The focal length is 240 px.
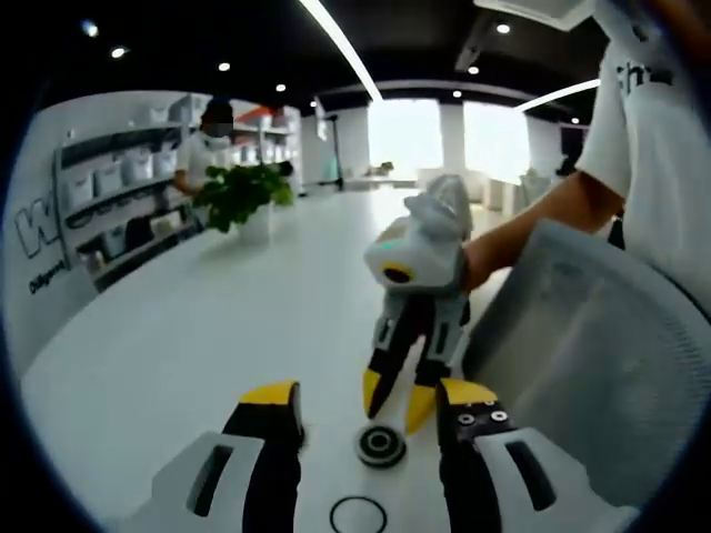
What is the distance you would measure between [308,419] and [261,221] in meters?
0.687

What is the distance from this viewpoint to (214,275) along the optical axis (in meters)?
0.538

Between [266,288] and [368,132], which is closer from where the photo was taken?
[266,288]

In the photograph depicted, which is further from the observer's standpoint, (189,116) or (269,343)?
(189,116)

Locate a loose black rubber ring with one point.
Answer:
[358, 516]

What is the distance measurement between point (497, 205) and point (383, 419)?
4.860 metres

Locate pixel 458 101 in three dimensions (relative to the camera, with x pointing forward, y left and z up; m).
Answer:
(3.732, -2.016, 3.639)

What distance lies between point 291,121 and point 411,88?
2603mm

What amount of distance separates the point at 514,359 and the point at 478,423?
18.3 centimetres

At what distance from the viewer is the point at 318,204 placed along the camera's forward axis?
4.617 ft

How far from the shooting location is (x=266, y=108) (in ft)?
9.807

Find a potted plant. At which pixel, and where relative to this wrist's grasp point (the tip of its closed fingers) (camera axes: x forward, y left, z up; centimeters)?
(239, 194), offset (52.9, 39.2, 30.7)

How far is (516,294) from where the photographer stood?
22.3 centimetres

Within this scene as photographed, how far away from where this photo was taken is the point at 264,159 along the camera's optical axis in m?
3.122

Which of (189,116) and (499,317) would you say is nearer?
(499,317)

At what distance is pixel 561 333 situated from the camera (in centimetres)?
15.3

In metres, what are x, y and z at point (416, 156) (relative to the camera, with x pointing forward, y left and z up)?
(4.442, -1.113, 2.463)

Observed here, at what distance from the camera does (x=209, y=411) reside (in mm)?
193

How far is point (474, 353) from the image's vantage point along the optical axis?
0.854 feet
